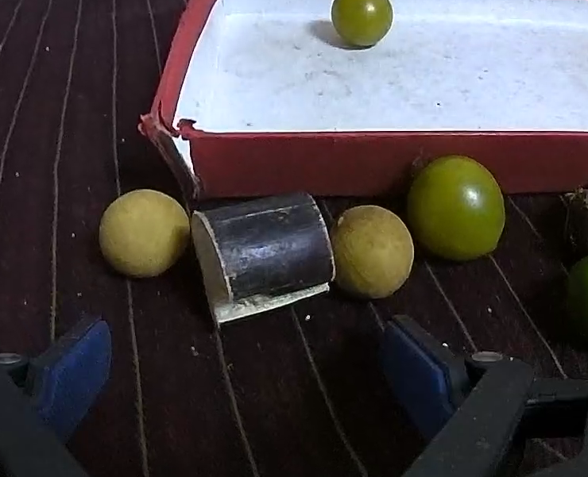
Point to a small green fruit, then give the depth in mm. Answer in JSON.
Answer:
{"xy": [361, 16], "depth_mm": 295}

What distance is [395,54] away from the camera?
0.306m

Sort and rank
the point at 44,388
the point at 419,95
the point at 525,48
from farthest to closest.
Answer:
1. the point at 525,48
2. the point at 419,95
3. the point at 44,388

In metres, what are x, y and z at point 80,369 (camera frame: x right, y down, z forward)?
(-0.043, 0.028, 0.115)

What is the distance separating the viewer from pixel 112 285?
183 mm

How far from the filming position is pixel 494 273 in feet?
0.621

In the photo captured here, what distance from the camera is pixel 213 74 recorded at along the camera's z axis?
0.928 feet

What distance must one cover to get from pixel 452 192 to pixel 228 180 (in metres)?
0.075

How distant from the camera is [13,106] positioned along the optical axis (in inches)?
10.46

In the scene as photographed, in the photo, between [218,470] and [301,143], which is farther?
[301,143]

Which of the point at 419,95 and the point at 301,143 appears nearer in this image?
the point at 301,143

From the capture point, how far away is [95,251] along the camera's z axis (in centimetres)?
19.3

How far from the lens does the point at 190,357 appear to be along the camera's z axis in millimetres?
163

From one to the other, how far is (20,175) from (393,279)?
154mm

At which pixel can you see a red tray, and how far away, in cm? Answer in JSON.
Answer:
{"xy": [493, 157], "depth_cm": 19.7}

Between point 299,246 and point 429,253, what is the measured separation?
55mm

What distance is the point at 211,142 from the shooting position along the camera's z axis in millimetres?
188

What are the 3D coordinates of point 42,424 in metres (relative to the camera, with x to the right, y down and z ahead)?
(-0.035, 0.027, 0.077)

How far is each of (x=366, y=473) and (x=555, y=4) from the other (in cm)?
33.0
